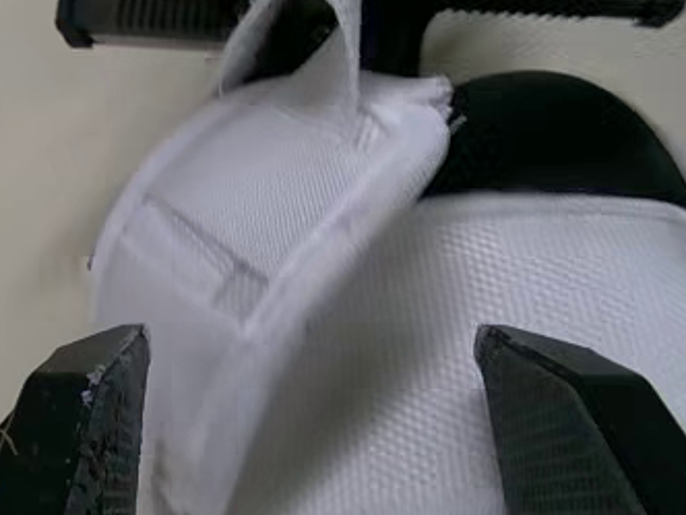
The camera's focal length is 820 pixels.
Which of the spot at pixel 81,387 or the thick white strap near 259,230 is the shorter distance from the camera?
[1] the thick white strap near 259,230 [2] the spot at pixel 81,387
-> 2
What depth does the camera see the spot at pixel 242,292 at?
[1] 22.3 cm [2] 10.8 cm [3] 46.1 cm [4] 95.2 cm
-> 2
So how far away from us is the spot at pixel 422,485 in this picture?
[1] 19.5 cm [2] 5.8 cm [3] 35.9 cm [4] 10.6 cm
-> 4
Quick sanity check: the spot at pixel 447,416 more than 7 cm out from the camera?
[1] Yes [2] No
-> 1
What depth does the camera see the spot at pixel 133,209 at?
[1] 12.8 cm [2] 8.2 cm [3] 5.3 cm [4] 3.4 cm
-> 1
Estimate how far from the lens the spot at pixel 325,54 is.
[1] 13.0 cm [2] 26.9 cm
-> 1
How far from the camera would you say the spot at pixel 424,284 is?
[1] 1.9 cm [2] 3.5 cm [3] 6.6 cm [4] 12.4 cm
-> 4
